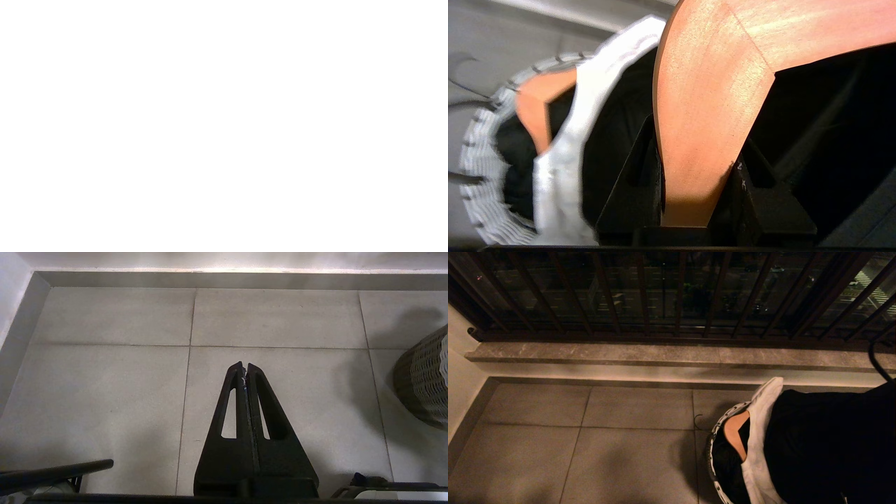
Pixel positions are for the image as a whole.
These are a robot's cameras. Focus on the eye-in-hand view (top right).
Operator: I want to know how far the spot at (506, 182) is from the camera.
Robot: Approximately 36.3 cm
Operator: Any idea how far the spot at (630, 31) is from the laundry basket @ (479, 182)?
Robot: Approximately 33.0 cm
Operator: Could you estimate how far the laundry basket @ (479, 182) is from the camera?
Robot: Approximately 33.4 cm
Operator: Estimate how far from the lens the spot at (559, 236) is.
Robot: Approximately 33.5 cm
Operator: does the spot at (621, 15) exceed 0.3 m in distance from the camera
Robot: Yes
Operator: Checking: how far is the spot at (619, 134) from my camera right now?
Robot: Approximately 36.1 cm
